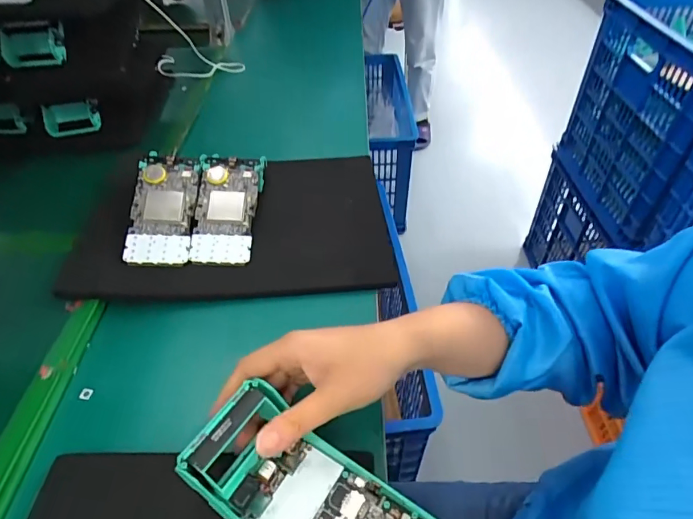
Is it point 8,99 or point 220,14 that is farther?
point 220,14

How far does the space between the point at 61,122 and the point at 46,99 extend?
0.03m

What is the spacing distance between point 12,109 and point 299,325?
0.51 metres

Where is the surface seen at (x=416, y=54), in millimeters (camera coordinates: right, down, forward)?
(283, -825, 1784)

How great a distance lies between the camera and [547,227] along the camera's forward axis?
1.42 meters

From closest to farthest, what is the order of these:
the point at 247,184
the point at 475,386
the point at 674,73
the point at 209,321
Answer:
the point at 475,386 < the point at 209,321 < the point at 247,184 < the point at 674,73

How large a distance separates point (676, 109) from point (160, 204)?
934mm

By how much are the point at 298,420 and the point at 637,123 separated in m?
1.00

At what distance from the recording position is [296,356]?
1.063 ft

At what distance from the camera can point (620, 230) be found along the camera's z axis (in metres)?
1.01

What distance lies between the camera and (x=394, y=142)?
133.6 cm

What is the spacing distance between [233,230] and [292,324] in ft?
0.41

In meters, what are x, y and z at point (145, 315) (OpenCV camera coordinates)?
(-0.204, 0.057, 0.449)

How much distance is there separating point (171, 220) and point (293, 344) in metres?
0.25

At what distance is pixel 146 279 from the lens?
459mm

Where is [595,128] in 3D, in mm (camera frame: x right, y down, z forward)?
(613, -322, 1094)

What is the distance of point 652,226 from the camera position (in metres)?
0.89

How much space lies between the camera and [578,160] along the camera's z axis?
1186 mm

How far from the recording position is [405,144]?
53.83 inches

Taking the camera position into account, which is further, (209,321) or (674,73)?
(674,73)

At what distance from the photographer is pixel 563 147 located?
1.28 m

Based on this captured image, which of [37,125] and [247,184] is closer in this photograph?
[247,184]

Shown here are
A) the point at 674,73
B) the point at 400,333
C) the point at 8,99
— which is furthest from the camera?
the point at 674,73
